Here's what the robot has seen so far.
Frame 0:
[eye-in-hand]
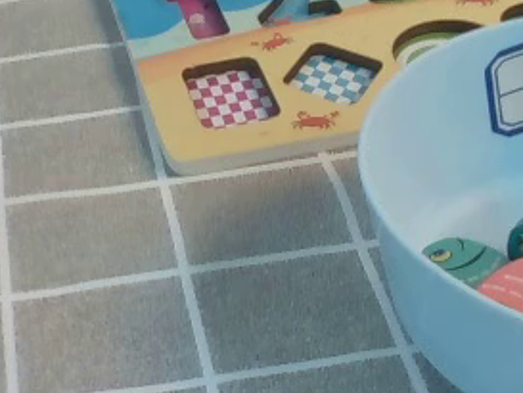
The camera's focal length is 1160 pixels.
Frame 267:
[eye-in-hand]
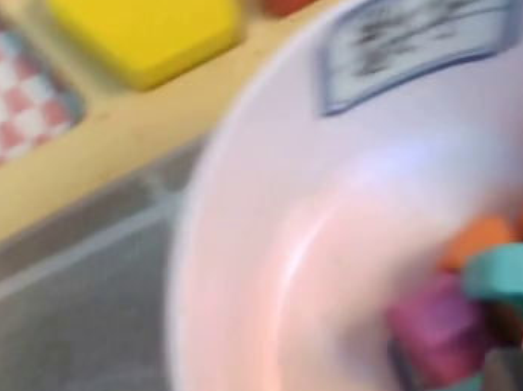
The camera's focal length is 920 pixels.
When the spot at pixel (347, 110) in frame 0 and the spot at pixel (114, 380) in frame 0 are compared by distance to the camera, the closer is the spot at pixel (114, 380) in frame 0.
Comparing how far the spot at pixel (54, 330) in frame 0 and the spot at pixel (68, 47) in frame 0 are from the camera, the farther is the spot at pixel (68, 47) in frame 0.
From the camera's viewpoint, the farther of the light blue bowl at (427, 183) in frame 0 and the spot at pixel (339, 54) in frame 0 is the spot at pixel (339, 54) in frame 0.
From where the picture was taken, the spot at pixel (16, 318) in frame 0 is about 11.6 in away.
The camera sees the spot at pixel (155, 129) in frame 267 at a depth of 7.0 in.
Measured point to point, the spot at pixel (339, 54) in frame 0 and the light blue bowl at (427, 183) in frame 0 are 3.3 in apart.
